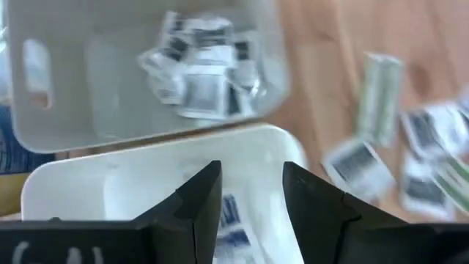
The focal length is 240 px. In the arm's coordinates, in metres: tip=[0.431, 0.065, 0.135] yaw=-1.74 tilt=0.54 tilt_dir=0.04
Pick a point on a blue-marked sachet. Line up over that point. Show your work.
Blue-marked sachet: pixel (234, 219)
Going straight down, the gripper lands at: (262, 175)
Error right in the image ≈ -0.027 m
Error up in the image ≈ -0.038 m
Image right, in the arm's axes = (cos(yaw), sin(yaw)) = (cos(-1.74), sin(-1.74)) = (-0.168, -0.986)
Image up, in the arm's axes = (-sin(yaw), cos(yaw)) = (0.986, -0.168)
Move = error right * image right + error up * image up = -0.027 * (-0.168, -0.986) + (-0.038) * (0.986, -0.168) = (-0.033, 0.033) m
New position = tip + move = (0.431, 0.065) + (-0.033, 0.033) = (0.398, 0.098) m
Length of the move = sqrt((-0.033)^2 + 0.033^2) = 0.047 m
Lined up to begin with (within 0.02 m)? 0.047 >= 0.02, so no
